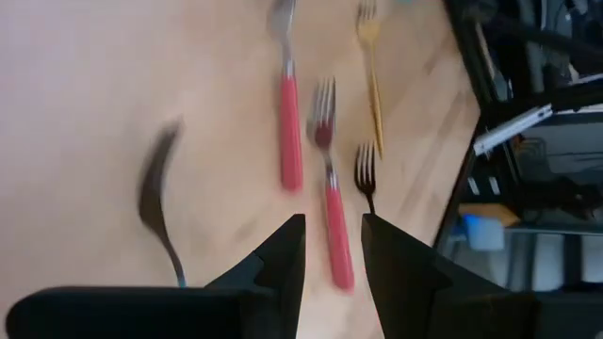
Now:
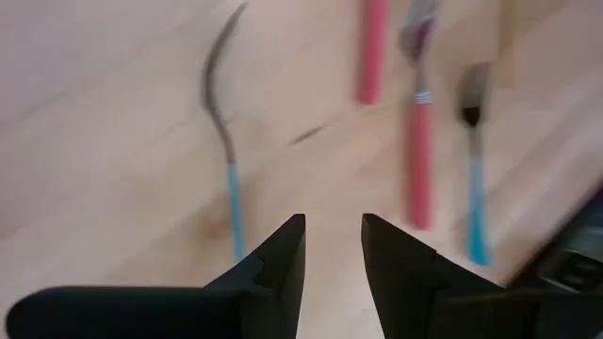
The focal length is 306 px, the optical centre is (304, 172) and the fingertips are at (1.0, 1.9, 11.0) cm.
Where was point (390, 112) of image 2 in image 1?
[308, 194]
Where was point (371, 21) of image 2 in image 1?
[288, 120]
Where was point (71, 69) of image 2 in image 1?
out of view
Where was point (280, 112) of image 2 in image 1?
[219, 213]
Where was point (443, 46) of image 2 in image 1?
[338, 132]
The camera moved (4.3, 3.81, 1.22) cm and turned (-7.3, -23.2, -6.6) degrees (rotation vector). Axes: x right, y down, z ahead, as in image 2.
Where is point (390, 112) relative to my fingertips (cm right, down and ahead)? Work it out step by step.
In image 1: (308, 194)
Lens distortion: small
With the camera's turn undone = (308, 194) rotated by (7.3, 23.2, 6.6) degrees = (439, 163)
Parallax in y = 163 - 112 = 51 px
Pixels from centre = 163 - 172 = -9 px
Depth = (focal length × move down - pixels from centre × move ahead) / parallax = (306 × 3.81 - (-9) × 1.22) / 51 = (1165.86 - (-10.98)) / 51 = 1176.84 / 51 = 23.1 cm
Right of the camera = (x - centre x) × depth / focal length = (390 - 304) × 23.1 / 306 = 6.5 cm
Down from the camera = (y - centre y) × depth / focal length = (112 - 172) × 23.1 / 306 = -4.5 cm
From the fingertips = (right, down, depth) - fingertips = (6.5, -4.5, 23.1) - (1.0, 1.9, 11.0) = (5.5, -6.4, 12.1) cm
Is that point where the fingertips would close? no
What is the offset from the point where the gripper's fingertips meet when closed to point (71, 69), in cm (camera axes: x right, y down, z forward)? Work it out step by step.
In image 1: out of view, so can't triangulate
Estimated depth ≈ 16.1 cm
Right of the camera ≈ -12.4 cm
Down from the camera ≈ -5.5 cm
From the fingertips = (right, down, depth) - fingertips = (-12.4, -5.5, 16.1) - (1.0, 1.9, 11.0) = (-13.4, -7.4, 5.1) cm
Is that point where the fingertips would close? no
